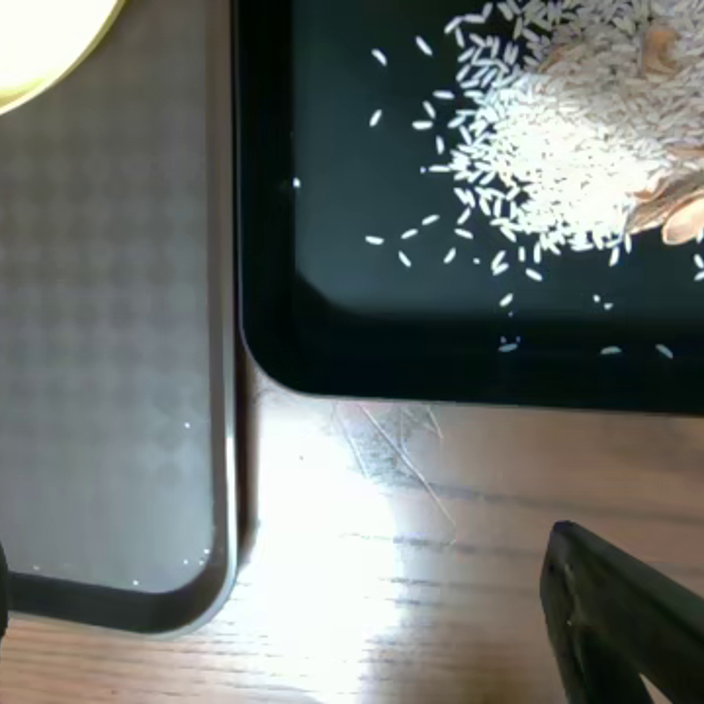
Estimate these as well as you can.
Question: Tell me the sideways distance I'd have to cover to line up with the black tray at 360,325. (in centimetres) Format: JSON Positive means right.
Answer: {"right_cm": 3.7}

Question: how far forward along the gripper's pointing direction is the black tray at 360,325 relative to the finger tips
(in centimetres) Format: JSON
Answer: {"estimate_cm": 15.4}

